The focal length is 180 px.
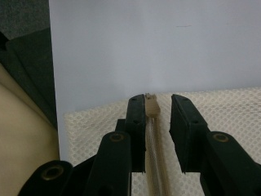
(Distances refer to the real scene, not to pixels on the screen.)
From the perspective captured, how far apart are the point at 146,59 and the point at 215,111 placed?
0.072 m

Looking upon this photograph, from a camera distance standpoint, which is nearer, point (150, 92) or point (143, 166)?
point (143, 166)

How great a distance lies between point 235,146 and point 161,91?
9.3cm

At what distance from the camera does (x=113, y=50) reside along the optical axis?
6.15 inches

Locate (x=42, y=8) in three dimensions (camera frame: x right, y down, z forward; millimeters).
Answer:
(-375, -384, 785)

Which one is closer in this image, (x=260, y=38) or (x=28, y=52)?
(x=260, y=38)

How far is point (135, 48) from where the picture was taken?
156 millimetres

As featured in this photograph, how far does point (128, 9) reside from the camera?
161mm

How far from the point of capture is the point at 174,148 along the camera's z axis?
128 mm

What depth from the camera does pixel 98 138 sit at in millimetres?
133

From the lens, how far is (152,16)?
160 mm

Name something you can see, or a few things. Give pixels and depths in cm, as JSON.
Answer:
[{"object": "zipper", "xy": [149, 105], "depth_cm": 12.5}]

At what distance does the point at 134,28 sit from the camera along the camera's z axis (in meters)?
0.159

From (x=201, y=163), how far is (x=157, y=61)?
0.101 meters

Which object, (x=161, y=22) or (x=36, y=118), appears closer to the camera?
(x=161, y=22)

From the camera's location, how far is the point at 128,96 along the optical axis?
0.494ft

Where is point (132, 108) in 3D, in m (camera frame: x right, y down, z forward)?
(0.001, 0.005, 0.088)

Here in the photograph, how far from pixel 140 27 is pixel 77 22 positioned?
0.055 meters
